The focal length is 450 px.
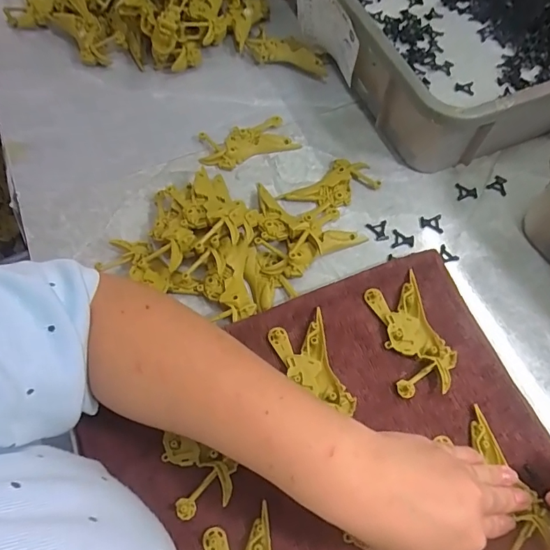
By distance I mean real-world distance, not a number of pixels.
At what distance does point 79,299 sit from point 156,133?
27.6 centimetres

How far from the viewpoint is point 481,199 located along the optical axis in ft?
1.533

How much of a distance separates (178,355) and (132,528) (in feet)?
0.333

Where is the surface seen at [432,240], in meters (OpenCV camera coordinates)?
(0.154, -0.034, 0.441)

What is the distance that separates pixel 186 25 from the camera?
52.7 cm

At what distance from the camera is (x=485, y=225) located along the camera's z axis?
1.484 ft

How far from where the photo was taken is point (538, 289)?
16.66 inches

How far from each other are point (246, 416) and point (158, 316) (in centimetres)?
8.4

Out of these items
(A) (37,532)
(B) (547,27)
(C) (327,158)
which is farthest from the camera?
(B) (547,27)

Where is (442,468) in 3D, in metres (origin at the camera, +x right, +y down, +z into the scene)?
(0.100, 0.116, 0.269)

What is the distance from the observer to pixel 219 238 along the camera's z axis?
39.9 cm

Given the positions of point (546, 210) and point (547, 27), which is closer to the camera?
point (546, 210)

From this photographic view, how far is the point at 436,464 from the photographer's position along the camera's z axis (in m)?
0.271

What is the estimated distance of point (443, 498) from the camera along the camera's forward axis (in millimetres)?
258

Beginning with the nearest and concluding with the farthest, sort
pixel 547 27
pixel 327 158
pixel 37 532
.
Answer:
pixel 37 532 < pixel 327 158 < pixel 547 27

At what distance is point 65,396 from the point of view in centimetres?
27.8

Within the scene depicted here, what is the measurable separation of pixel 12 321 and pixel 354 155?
1.187ft

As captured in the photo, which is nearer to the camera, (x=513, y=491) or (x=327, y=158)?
(x=513, y=491)

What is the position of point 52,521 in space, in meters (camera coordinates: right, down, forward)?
(-0.109, 0.121, 0.221)

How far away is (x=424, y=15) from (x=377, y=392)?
0.502m

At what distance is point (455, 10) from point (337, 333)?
1.606 feet

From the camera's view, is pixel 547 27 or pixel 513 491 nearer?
pixel 513 491

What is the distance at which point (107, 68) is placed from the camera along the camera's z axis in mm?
566
